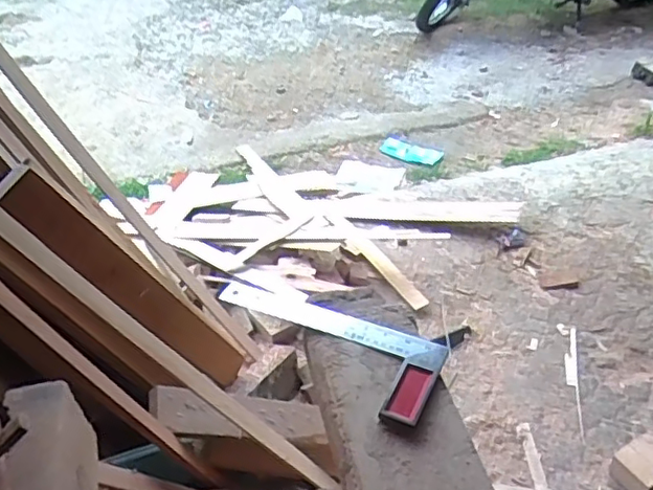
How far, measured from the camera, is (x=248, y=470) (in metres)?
1.155

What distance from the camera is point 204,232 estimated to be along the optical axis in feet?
6.254

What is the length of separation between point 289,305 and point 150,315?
1.662 feet

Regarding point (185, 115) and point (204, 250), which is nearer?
point (204, 250)

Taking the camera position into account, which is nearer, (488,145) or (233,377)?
(233,377)

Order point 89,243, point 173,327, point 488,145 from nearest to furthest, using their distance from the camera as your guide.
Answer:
point 89,243
point 173,327
point 488,145

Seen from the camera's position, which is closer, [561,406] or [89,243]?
[89,243]

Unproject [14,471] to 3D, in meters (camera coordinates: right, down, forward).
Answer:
(-0.292, 0.212, 0.602)

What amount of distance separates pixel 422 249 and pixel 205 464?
3.216 ft

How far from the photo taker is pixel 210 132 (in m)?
2.575

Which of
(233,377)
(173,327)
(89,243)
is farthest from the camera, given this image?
(233,377)

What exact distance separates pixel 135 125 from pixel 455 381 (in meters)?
1.726

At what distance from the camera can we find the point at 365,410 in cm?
68.1

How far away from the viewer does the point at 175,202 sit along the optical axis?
2144 millimetres

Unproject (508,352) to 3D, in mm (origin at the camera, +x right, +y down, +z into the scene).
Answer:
(473, 279, 1632)

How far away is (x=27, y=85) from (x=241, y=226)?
0.893 metres

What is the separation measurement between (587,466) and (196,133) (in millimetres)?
1868

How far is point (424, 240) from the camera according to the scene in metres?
1.871

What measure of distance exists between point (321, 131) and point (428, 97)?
1.866 ft

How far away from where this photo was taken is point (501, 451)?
4.625 ft

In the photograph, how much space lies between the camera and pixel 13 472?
601 mm

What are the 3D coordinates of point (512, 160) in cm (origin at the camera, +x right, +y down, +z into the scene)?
(70.9, -32.2, 241.0)

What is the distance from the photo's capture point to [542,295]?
1773 mm
